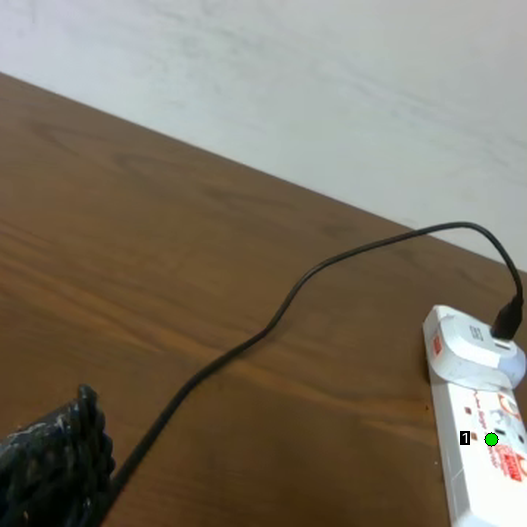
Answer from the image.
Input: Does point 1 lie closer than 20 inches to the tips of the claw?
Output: yes
